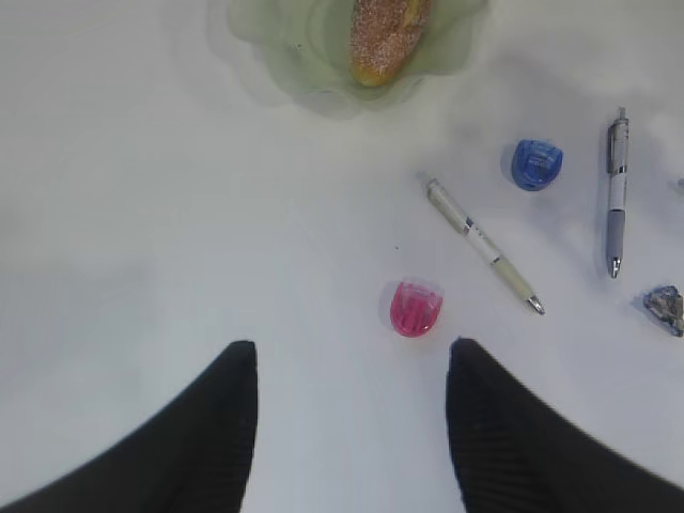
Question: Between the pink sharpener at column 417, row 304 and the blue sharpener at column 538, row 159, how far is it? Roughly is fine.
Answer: 6in

